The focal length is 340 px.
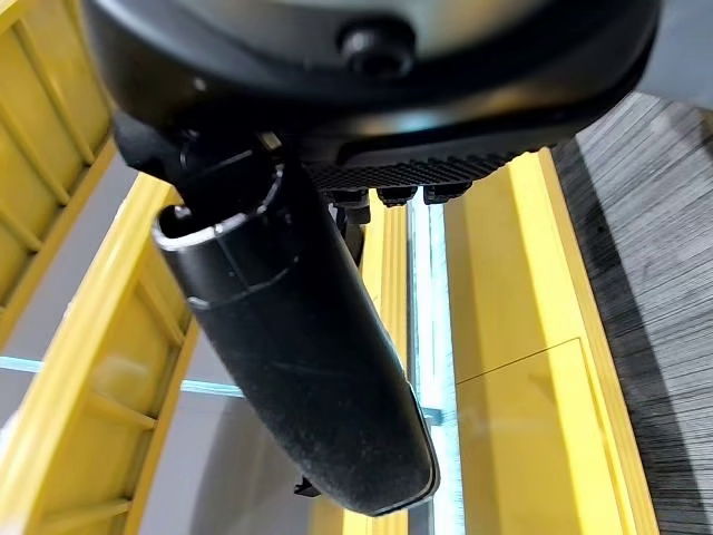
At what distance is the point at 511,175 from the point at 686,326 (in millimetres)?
480

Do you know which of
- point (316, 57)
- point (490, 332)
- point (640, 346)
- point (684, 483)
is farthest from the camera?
point (490, 332)

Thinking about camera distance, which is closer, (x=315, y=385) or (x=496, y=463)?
(x=315, y=385)

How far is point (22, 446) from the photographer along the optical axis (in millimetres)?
354

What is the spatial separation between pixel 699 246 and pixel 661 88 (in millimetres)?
385

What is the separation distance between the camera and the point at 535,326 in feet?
2.282

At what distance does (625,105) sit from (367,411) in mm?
1045

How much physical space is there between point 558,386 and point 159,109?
726 mm

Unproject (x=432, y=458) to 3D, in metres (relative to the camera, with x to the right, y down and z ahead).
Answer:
(0.019, 0.046, 0.084)

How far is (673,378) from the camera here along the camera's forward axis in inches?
23.98

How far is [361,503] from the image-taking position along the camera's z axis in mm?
78

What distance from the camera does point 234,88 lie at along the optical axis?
0.155 feet

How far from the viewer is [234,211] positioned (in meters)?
0.057

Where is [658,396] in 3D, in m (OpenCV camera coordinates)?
(0.564, 0.227, 0.625)

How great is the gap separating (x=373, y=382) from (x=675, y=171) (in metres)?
0.891

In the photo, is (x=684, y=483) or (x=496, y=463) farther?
(x=496, y=463)

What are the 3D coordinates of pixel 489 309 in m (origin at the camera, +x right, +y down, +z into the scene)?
(0.334, 0.086, 0.848)

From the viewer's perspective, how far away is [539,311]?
0.690 meters

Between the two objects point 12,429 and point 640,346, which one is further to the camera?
point 640,346

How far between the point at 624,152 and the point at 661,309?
37.0cm

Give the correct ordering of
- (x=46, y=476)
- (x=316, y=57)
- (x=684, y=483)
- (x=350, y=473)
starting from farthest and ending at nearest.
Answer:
1. (x=684, y=483)
2. (x=46, y=476)
3. (x=350, y=473)
4. (x=316, y=57)

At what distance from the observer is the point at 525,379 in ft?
2.271

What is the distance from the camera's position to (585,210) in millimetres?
853
